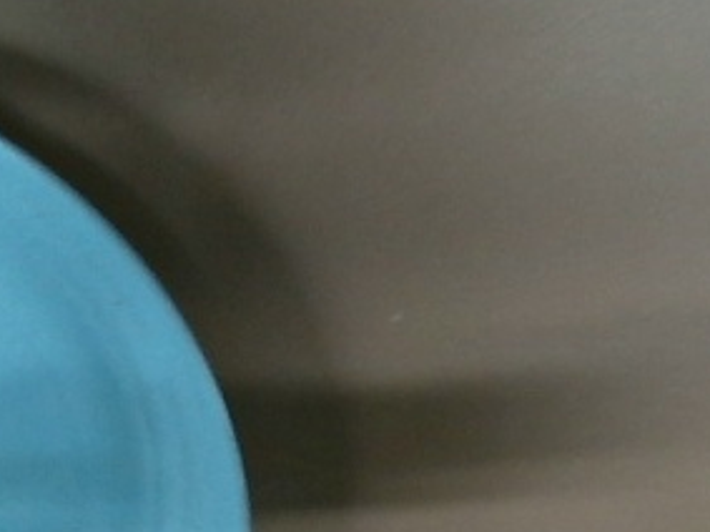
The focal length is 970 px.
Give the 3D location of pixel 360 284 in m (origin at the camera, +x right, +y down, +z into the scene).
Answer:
(0.001, 0.004, 0.213)

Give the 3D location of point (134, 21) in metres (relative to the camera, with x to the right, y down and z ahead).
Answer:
(-0.045, -0.050, 0.196)

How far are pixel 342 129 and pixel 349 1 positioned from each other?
2.6 cm

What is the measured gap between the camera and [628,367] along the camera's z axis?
21.8 cm

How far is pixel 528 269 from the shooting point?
211mm

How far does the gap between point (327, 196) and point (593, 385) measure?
74 millimetres

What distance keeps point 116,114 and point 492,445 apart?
0.367 ft

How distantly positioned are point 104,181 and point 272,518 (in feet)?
0.293

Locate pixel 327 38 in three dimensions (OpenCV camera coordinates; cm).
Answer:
(-0.6, -4.6, 19.6)

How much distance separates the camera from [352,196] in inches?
8.14

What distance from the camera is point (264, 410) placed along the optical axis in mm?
224

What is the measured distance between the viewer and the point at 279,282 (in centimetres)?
21.4

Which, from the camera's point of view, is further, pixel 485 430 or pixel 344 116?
pixel 485 430

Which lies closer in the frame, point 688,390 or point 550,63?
point 550,63

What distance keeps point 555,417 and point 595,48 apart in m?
0.083

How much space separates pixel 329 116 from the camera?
0.201 m

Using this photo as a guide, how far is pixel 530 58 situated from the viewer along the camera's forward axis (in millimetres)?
196

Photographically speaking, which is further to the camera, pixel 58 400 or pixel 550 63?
pixel 58 400

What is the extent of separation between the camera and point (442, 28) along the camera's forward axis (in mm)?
195

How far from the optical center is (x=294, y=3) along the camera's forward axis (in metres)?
0.194

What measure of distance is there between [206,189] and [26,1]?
0.172 ft
